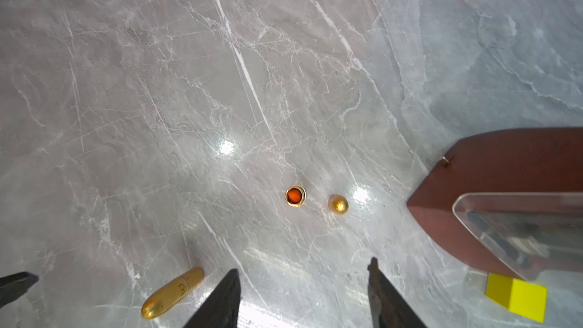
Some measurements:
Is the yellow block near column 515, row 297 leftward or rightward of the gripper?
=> right
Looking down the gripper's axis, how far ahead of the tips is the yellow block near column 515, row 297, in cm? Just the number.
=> 6.2
